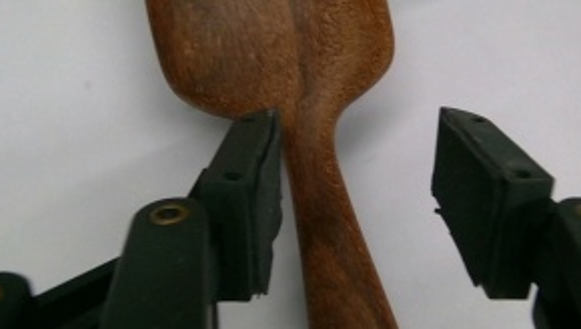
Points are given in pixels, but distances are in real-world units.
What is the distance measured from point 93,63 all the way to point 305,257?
114 mm

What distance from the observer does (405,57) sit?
0.607 ft

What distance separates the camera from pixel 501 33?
193mm

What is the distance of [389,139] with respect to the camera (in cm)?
17.3

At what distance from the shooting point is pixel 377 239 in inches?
6.36

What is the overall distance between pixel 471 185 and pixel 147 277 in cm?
6.1

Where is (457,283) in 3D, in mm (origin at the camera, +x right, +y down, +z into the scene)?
(63, 45, 159)

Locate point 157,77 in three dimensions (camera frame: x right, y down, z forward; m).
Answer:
(-0.051, -0.034, 0.173)

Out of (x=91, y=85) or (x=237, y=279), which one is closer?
(x=237, y=279)

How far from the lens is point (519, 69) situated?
18.8 cm

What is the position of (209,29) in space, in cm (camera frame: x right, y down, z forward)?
(-2.5, -4.3, 13.9)

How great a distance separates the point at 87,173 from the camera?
161 millimetres

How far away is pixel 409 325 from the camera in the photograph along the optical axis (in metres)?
0.154

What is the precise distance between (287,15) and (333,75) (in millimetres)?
25

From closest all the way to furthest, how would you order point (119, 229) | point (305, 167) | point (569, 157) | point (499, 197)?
1. point (499, 197)
2. point (305, 167)
3. point (119, 229)
4. point (569, 157)

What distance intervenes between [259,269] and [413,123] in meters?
0.115

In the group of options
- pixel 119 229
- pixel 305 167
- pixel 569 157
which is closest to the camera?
pixel 305 167

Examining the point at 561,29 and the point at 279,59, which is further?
the point at 561,29

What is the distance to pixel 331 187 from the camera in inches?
5.05

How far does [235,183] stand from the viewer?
7.7cm

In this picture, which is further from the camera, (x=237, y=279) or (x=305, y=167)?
(x=305, y=167)

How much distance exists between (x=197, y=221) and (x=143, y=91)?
0.113 meters

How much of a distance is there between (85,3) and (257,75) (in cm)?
9.2
